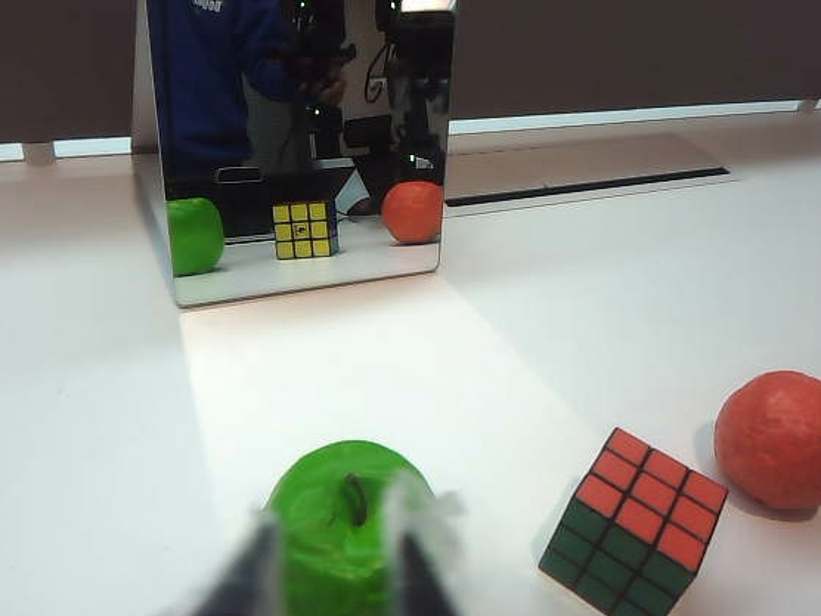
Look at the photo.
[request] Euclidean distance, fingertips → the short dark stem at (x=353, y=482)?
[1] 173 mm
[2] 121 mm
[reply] [1]
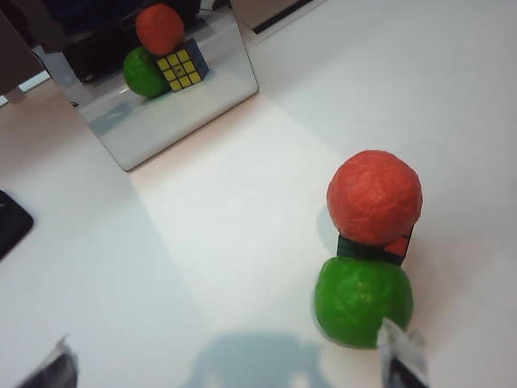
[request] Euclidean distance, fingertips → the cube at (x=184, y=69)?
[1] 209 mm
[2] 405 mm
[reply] [2]
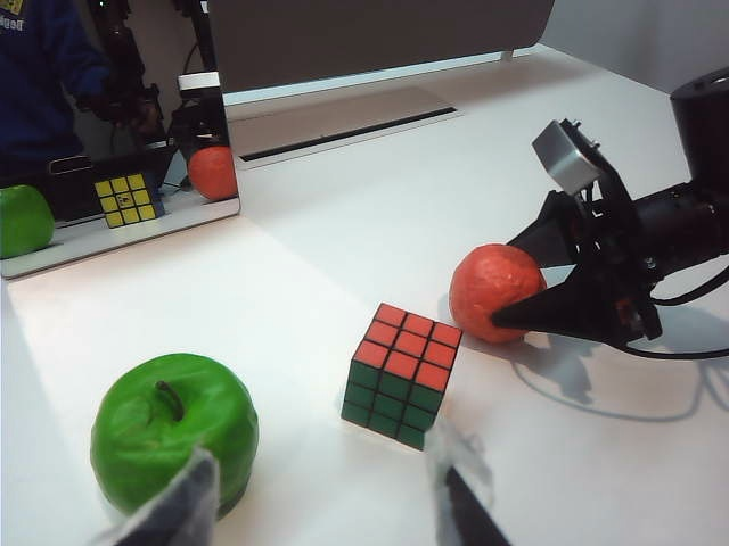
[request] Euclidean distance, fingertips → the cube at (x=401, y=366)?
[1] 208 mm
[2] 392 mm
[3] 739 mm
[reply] [1]
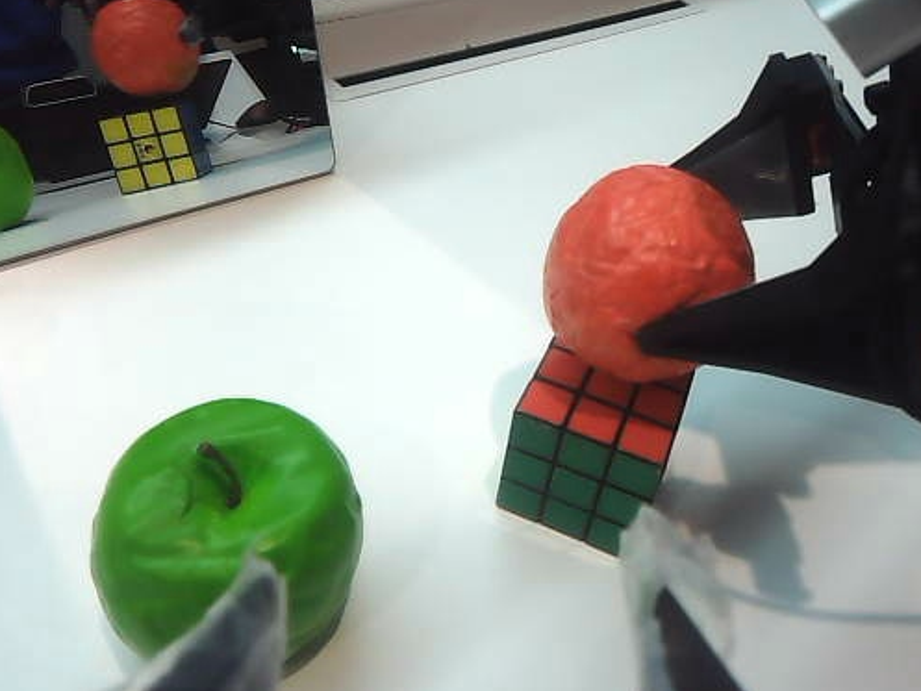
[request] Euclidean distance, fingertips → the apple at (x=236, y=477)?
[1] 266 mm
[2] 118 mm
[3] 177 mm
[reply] [3]
